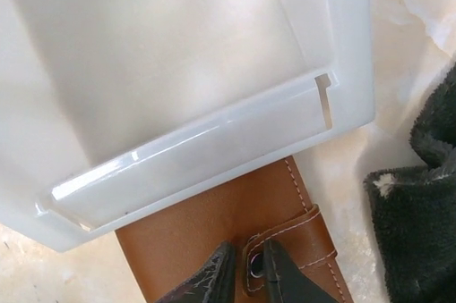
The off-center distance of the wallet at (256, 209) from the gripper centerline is 0.2 cm right.
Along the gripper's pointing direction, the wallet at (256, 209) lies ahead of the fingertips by 1.2 cm.
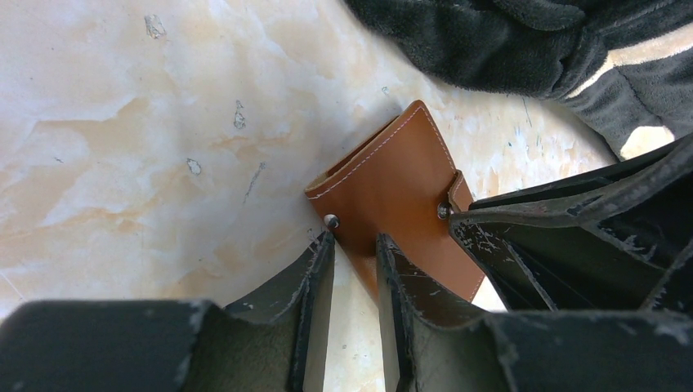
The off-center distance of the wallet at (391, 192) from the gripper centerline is 1.7 cm right.
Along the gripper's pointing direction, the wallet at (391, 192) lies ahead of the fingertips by 2.1 cm.
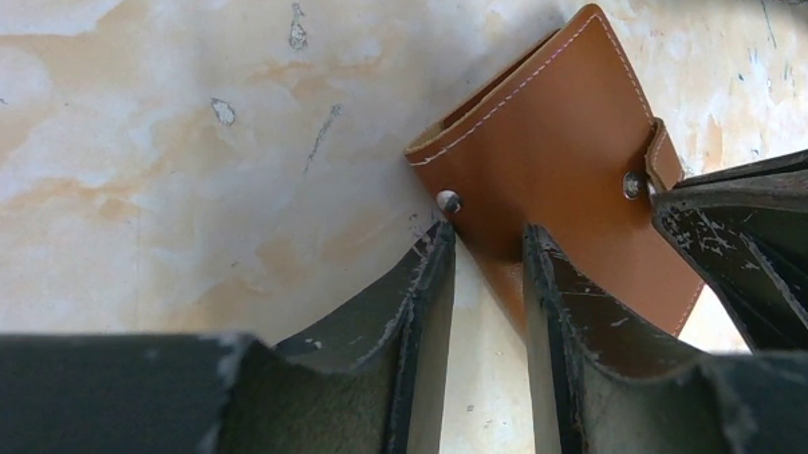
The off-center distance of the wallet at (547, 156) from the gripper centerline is 1.7 cm right.
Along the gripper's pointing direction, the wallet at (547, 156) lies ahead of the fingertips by 2.1 cm.
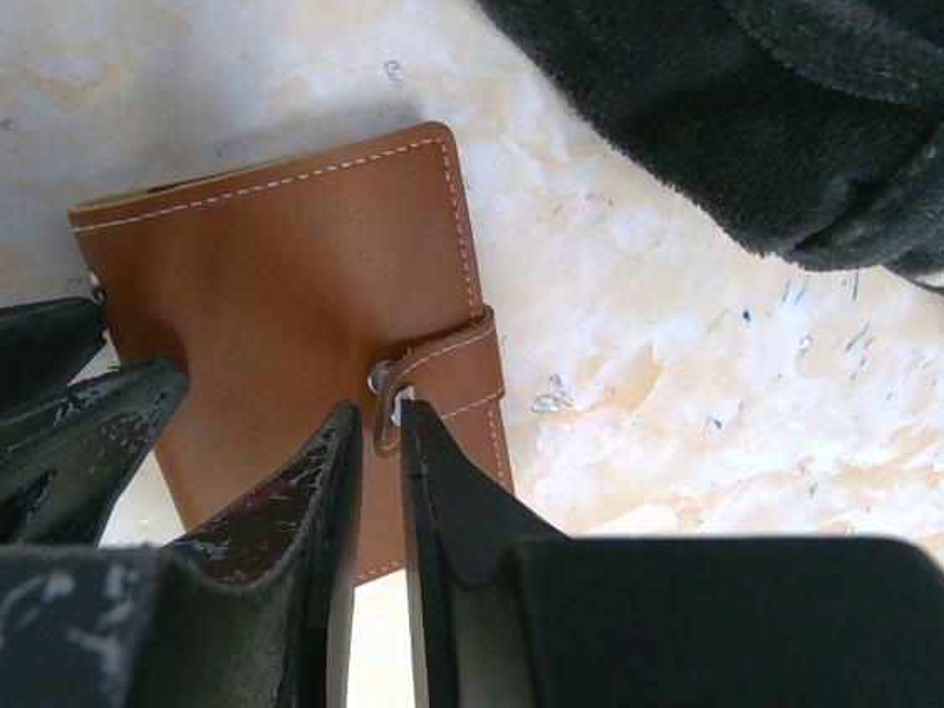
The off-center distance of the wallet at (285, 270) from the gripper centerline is 2.0 cm left.
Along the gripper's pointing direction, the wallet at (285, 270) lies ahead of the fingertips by 2.1 cm.
